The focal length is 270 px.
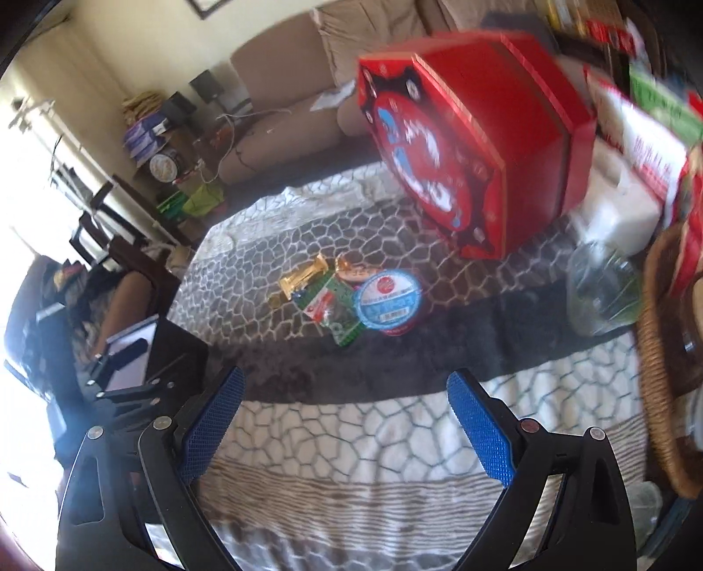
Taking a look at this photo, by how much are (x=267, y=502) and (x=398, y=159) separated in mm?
472

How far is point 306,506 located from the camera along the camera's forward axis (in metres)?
0.238

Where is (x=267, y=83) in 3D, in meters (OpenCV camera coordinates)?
(-0.442, -1.175, 1.150)

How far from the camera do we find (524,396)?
0.216 meters

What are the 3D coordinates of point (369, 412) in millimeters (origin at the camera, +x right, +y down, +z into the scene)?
(26, 134, 280)

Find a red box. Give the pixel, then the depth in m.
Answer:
(475,145), 0.157 m

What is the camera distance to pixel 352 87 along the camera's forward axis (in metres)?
0.900

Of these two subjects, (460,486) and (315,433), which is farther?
(315,433)

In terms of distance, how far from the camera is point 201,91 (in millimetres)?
1198

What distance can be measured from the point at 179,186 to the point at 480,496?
1782 millimetres

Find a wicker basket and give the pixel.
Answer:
[659, 343]

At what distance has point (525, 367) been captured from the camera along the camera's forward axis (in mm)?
231

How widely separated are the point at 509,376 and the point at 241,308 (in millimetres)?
423

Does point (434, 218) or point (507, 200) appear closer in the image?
point (507, 200)

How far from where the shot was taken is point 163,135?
1302 millimetres

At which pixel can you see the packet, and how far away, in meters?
(330, 302), 0.361 meters

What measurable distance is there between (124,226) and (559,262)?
1.973m

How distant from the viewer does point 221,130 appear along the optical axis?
108.2cm

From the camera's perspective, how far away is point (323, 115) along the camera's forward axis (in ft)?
2.952

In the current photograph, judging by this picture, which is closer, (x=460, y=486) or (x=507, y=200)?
(x=507, y=200)
